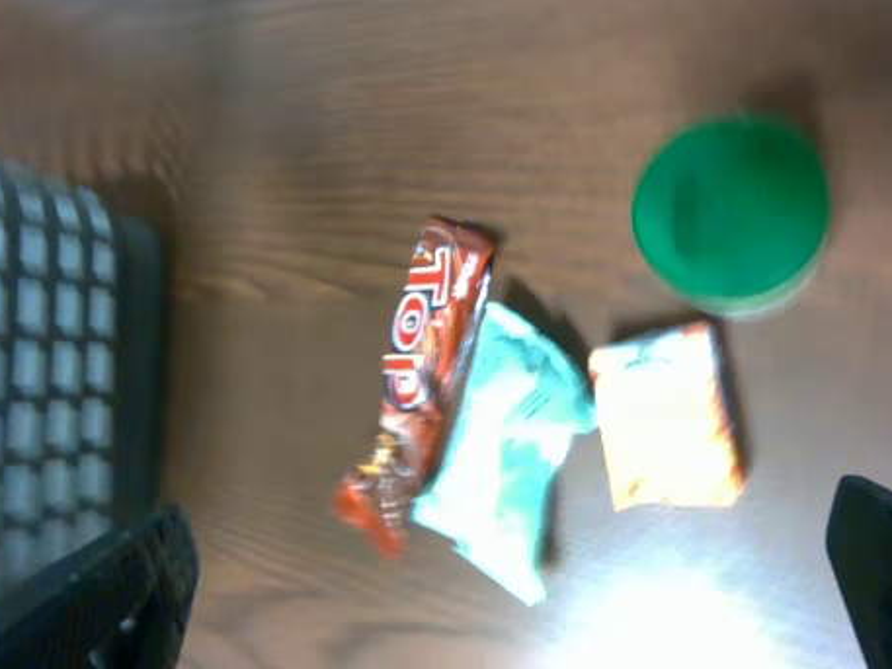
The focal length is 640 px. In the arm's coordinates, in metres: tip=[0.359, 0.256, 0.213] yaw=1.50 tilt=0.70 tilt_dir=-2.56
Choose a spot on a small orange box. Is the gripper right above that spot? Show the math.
Small orange box: at (664, 416)
Where the gripper would land: (711, 444)
Gap right in the picture: about -0.019 m
Gap up in the picture: about 0.011 m
Picture right, in the arm's axes = (cos(yaw), sin(yaw)) = (cos(1.50), sin(1.50)) = (0.071, 0.997)
Picture up, in the arm's axes = (-sin(yaw), cos(yaw)) = (-0.997, 0.071)
Move = gap right * picture right + gap up * picture up = -0.019 * (0.071, 0.997) + 0.011 * (-0.997, 0.071) = (-0.012, -0.018) m
New position = tip + move = (0.359, 0.256) + (-0.012, -0.018) = (0.347, 0.238) m
Length of the move = sqrt((-0.012)^2 + (-0.018)^2) = 0.022 m
Lined up (within 0.02 m)? 0.022 >= 0.02, so no
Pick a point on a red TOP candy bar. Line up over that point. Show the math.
Red TOP candy bar: at (430, 365)
Where the gripper would land: (711, 444)
Gap right in the picture: about -0.145 m
Gap up in the picture: about 0.034 m
Picture right, in the arm's axes = (cos(yaw), sin(yaw)) = (cos(1.50), sin(1.50)) = (0.071, 0.997)
Picture up, in the arm's axes = (-sin(yaw), cos(yaw)) = (-0.997, 0.071)
Move = gap right * picture right + gap up * picture up = -0.145 * (0.071, 0.997) + 0.034 * (-0.997, 0.071) = (-0.044, -0.142) m
New position = tip + move = (0.359, 0.256) + (-0.044, -0.142) = (0.315, 0.114) m
Length of the move = sqrt((-0.044)^2 + (-0.142)^2) = 0.149 m
Lined up before the move (within 0.02 m)? 0.149 >= 0.02, so no
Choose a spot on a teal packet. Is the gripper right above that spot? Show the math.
Teal packet: at (504, 435)
Where the gripper would land: (711, 444)
Gap right in the picture: about -0.087 m
Gap up in the picture: about 0.001 m
Picture right, in the arm's axes = (cos(yaw), sin(yaw)) = (cos(1.50), sin(1.50)) = (0.071, 0.997)
Picture up, in the arm's axes = (-sin(yaw), cos(yaw)) = (-0.997, 0.071)
Move = gap right * picture right + gap up * picture up = -0.087 * (0.071, 0.997) + 0.001 * (-0.997, 0.071) = (-0.007, -0.087) m
New position = tip + move = (0.359, 0.256) + (-0.007, -0.087) = (0.352, 0.169) m
Length of the move = sqrt((-0.007)^2 + (-0.087)^2) = 0.087 m
Lined up (within 0.02 m)? 0.087 >= 0.02, so no
